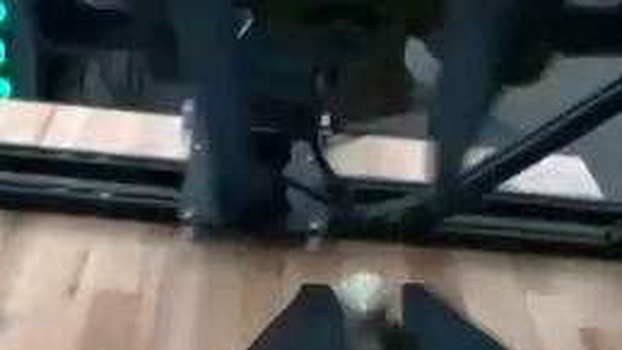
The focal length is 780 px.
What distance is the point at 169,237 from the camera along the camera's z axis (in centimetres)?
66.6

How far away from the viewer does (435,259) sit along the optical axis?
2.264 ft

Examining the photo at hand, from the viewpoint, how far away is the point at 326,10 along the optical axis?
0.752ft

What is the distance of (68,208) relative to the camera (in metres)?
0.67

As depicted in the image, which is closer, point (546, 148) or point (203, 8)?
point (203, 8)

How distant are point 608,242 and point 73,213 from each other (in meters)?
0.48

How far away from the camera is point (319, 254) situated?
2.213 feet

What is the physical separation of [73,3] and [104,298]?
0.40m

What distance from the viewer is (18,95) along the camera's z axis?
86.49 inches

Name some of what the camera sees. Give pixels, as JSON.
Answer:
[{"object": "pale trinket", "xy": [365, 295]}]

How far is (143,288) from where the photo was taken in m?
0.61

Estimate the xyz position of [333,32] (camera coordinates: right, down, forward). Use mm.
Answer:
(7, -42, 233)

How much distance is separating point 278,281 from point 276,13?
1.406 ft

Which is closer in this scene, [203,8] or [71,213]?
[203,8]

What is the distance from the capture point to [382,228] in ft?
2.27

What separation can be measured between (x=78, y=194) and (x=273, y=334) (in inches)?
24.51

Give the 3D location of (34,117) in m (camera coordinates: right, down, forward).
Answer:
(-0.279, -0.058, 0.783)

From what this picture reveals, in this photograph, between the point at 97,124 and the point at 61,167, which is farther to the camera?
the point at 97,124
